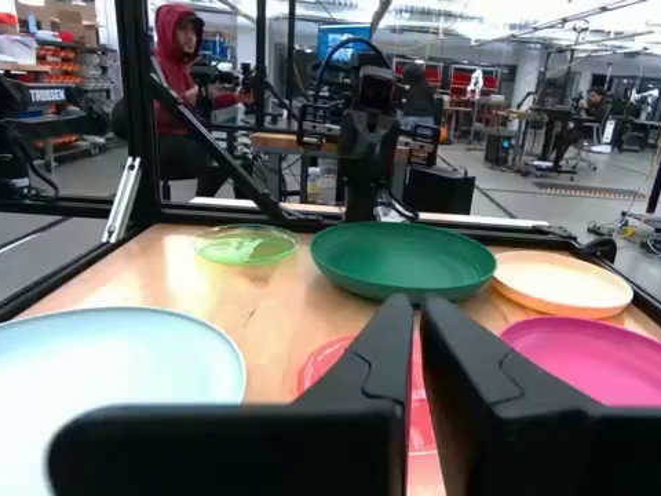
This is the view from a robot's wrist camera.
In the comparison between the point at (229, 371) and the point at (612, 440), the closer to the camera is the point at (612, 440).
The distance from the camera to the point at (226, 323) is 0.475 meters.
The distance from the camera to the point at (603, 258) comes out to 0.689 meters.
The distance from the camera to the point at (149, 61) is 0.686 meters.
